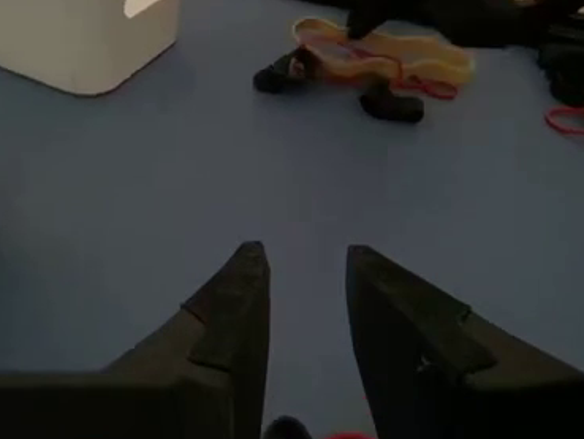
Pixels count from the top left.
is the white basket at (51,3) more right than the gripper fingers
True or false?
False
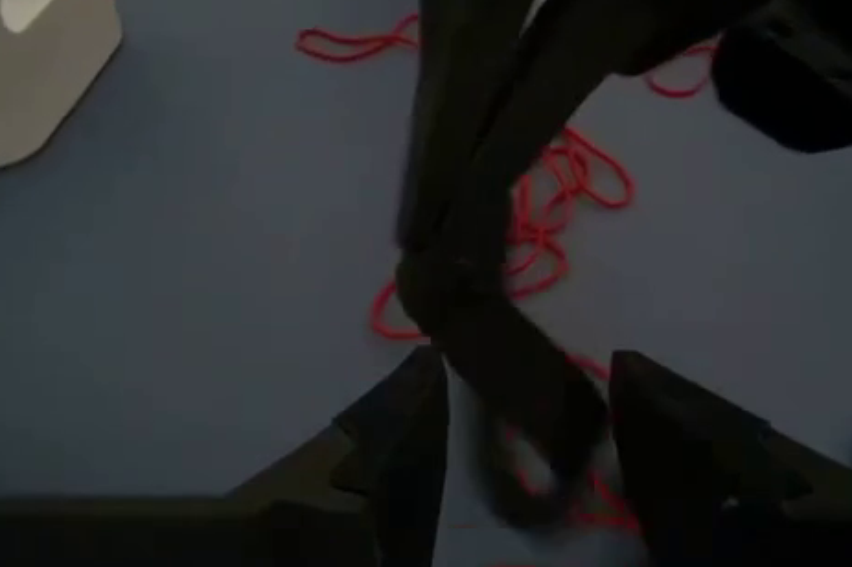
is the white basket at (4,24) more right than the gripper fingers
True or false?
False
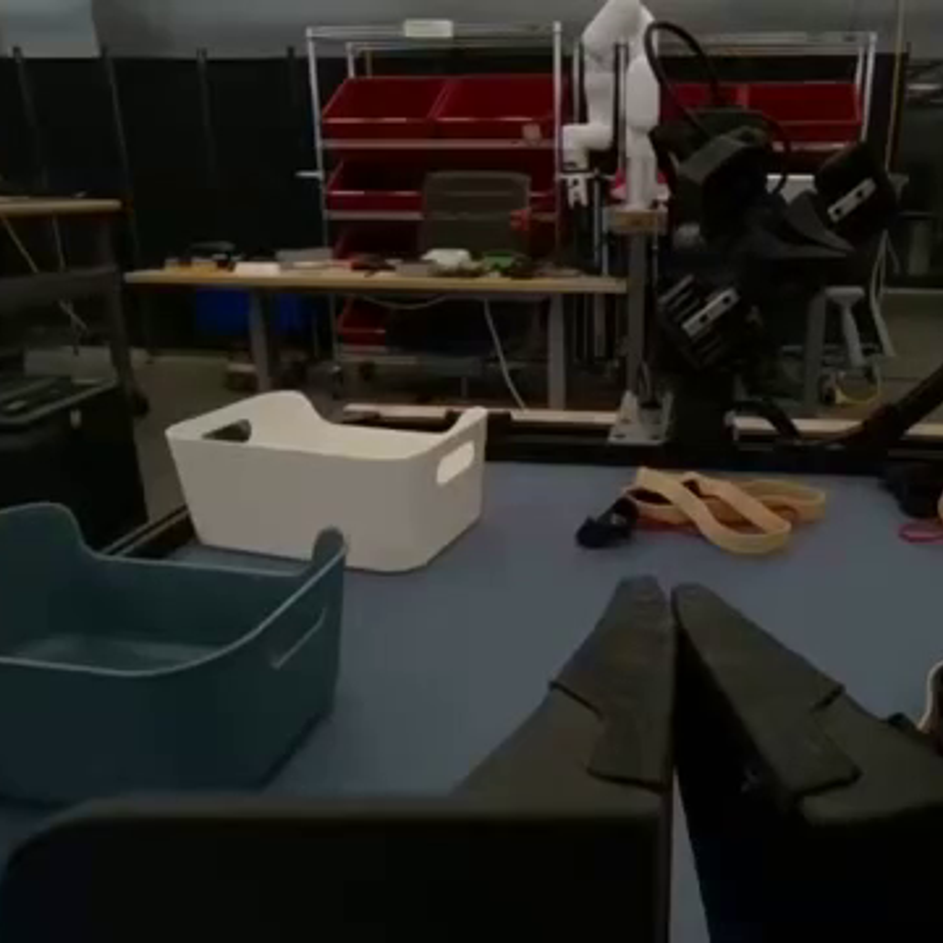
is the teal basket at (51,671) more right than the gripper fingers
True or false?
False
